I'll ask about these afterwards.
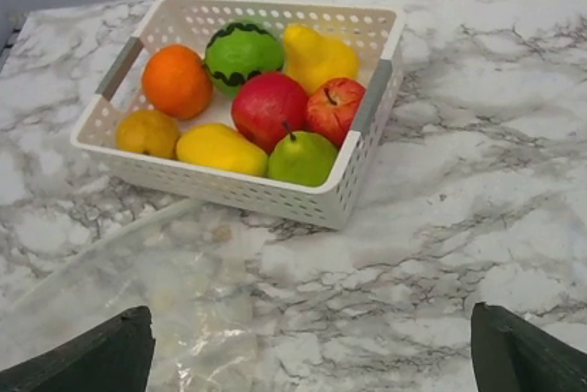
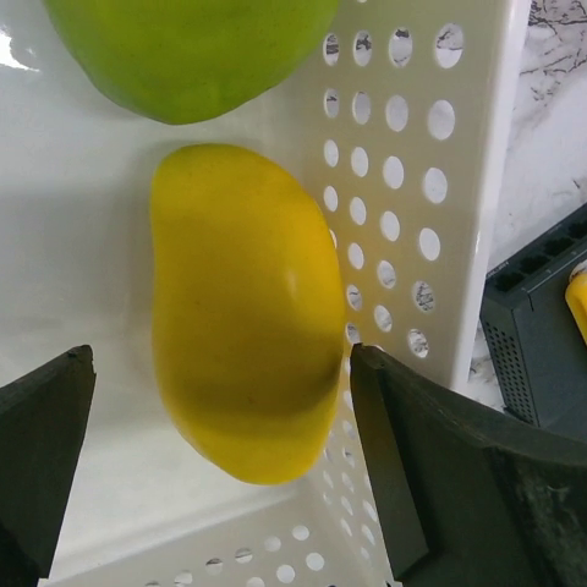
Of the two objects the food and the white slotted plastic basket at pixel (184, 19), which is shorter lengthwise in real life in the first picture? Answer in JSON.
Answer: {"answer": "food"}
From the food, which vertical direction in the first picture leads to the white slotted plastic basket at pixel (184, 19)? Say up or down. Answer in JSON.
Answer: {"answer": "up"}
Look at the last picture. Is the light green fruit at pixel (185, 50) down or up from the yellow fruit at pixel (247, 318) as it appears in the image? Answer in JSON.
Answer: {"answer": "up"}
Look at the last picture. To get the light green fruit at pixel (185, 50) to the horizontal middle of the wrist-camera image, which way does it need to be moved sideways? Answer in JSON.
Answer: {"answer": "right"}
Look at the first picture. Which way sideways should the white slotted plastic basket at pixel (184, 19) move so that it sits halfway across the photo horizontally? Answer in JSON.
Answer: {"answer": "right"}
